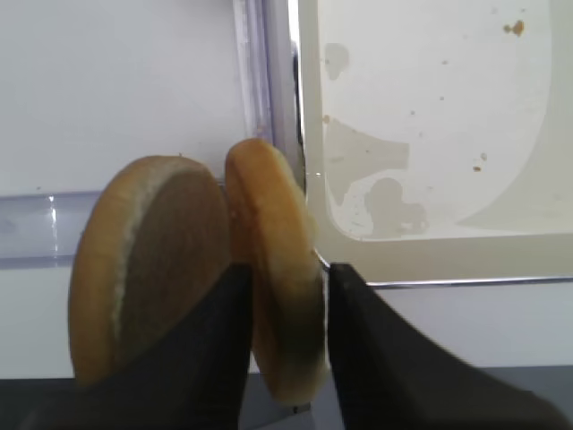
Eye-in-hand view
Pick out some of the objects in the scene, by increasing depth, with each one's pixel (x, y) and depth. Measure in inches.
1. clear plastic container: [89, 90], 7.2 in
2. white plastic tray: [438, 133], 7.2 in

